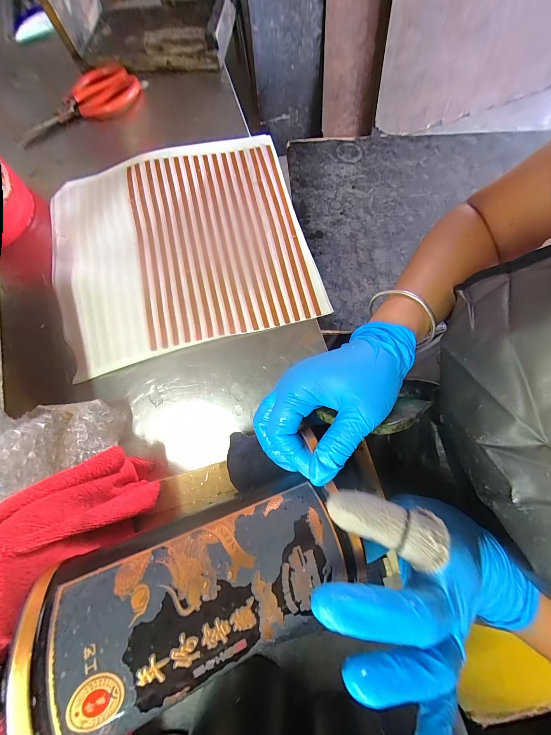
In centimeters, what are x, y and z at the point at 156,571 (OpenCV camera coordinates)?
(-5.9, 10.1, 13.2)

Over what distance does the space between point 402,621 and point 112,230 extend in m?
0.45

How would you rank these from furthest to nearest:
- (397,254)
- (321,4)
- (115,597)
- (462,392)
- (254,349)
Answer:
(321,4), (397,254), (254,349), (462,392), (115,597)

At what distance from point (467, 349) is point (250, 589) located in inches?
7.91

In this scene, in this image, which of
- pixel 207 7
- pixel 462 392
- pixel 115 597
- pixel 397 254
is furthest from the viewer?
pixel 397 254

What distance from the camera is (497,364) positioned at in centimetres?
17.0

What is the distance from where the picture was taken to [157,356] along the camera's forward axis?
0.29m

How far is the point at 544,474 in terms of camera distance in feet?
0.48

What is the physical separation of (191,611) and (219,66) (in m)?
0.63

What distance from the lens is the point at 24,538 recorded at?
14.7 cm

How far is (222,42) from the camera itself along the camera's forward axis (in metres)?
0.39

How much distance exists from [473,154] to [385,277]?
1.737ft

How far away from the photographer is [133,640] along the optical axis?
0.12 meters

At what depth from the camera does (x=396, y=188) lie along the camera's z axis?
2.467 ft

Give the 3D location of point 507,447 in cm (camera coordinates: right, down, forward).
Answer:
(14.3, 4.9, 16.4)

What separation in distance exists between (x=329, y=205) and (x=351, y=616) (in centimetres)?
82.5

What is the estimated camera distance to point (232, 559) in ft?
0.45

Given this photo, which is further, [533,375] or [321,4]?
[321,4]

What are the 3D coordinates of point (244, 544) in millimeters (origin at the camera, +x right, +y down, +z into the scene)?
(-17, 95, 143)

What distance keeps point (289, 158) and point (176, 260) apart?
66.3 centimetres

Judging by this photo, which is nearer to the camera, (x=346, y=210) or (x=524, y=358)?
(x=524, y=358)

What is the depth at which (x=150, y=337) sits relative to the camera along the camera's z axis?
297mm
